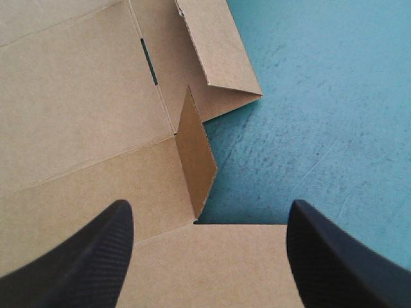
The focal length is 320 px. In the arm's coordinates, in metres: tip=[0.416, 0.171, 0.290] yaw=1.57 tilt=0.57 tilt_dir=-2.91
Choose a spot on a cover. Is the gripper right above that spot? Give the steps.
Cover: at (226, 54)
Where the gripper would land: (233, 208)
Offset right in the image ≈ -0.004 m
Offset up in the image ≈ 0.135 m
Image right, in the arm's axes = (cos(yaw), sin(yaw)) = (cos(1.57), sin(1.57)) = (0.001, 1.000)
Image up, in the arm's axes = (-sin(yaw), cos(yaw)) = (-1.000, 0.001)
Move = offset right * image right + offset up * image up = -0.004 * (0.001, 1.000) + 0.135 * (-1.000, 0.001) = (-0.135, -0.004) m
Target = tip + move = (0.416, 0.171) + (-0.135, -0.004) = (0.281, 0.167) m
Distance to move = sqrt((-0.135)^2 + (-0.004)^2) = 0.135 m
Lined up (within 0.02 m)? 0.135 >= 0.02, so no
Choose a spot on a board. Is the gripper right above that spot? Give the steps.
Board: at (76, 95)
Where the gripper would land: (233, 208)
Offset right in the image ≈ -0.180 m
Offset up in the image ≈ 0.123 m
Image right, in the arm's axes = (cos(yaw), sin(yaw)) = (cos(1.57), sin(1.57)) = (0.001, 1.000)
Image up, in the arm's axes = (-sin(yaw), cos(yaw)) = (-1.000, 0.001)
Move = offset right * image right + offset up * image up = -0.180 * (0.001, 1.000) + 0.123 * (-1.000, 0.001) = (-0.123, -0.180) m
Target = tip + move = (0.416, 0.171) + (-0.123, -0.180) = (0.293, -0.009) m
Distance to move = sqrt((-0.123)^2 + (-0.180)^2) = 0.218 m
Lined up (within 0.02 m)? 0.218 >= 0.02, so no
